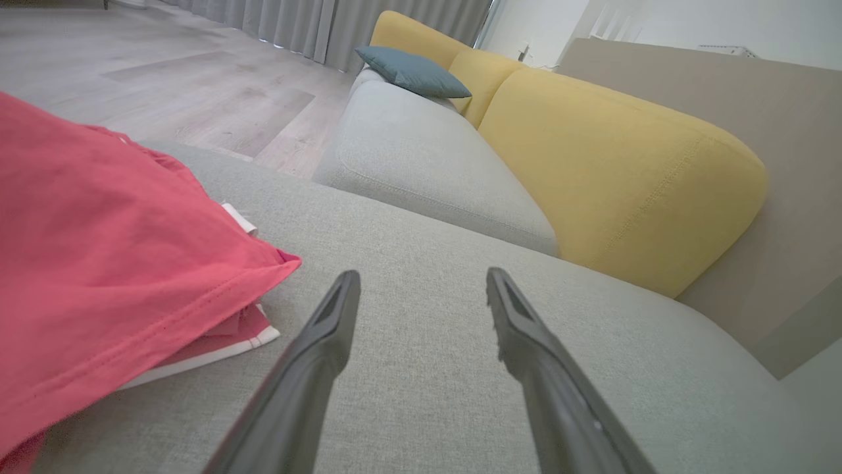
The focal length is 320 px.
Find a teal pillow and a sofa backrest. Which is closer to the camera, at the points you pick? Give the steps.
Teal pillow: pixel (408, 70), depth ≈ 153.6 cm
Sofa backrest: pixel (644, 182), depth ≈ 64.1 cm
Comparison: 64.1 < 153.6
Closer to the camera: sofa backrest
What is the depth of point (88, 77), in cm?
117.6
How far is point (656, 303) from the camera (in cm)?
54.6
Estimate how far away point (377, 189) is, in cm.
60.9
